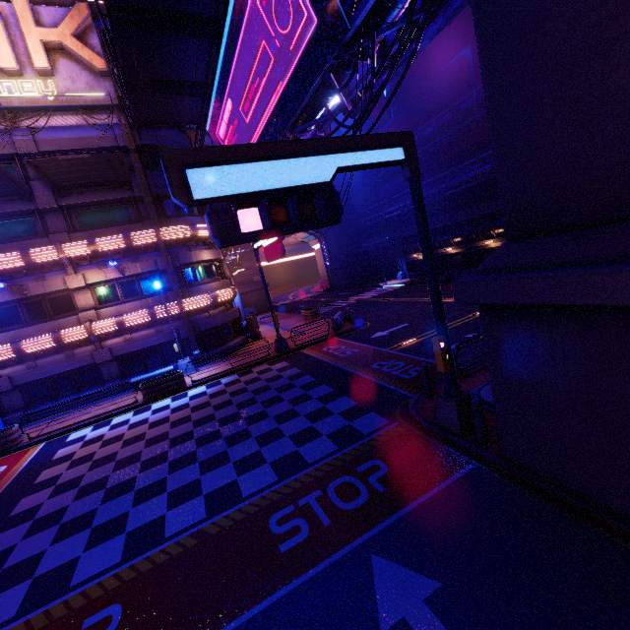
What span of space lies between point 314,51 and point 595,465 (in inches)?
490

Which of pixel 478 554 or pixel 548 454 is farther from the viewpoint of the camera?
pixel 548 454

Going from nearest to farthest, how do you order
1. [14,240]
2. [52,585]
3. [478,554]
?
[478,554] < [52,585] < [14,240]

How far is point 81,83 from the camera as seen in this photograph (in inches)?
693

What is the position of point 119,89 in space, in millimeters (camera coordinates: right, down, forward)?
(-8365, -9671, 13484)

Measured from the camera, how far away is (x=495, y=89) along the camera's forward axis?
515 centimetres

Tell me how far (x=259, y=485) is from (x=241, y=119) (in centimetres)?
1634

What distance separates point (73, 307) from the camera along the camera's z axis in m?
19.4

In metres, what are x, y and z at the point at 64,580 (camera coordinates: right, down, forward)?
(-5.25, 5.56, 6.61)

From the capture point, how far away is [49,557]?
737 cm

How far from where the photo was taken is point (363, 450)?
8.45 m

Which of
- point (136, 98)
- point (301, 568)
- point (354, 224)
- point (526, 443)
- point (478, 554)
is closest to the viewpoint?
point (478, 554)

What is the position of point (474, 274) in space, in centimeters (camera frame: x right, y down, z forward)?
(303, -77, 596)

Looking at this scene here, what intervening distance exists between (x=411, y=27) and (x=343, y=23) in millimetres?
1900

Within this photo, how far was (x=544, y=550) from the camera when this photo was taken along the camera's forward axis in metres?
4.87

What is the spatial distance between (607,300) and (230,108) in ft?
58.3

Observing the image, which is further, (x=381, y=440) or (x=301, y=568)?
(x=381, y=440)

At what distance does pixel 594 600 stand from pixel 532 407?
263 cm

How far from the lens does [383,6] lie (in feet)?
27.2

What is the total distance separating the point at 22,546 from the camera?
7.99 meters

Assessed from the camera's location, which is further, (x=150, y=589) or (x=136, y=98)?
(x=136, y=98)

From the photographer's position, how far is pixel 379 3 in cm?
827

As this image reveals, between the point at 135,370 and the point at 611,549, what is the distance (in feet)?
75.5
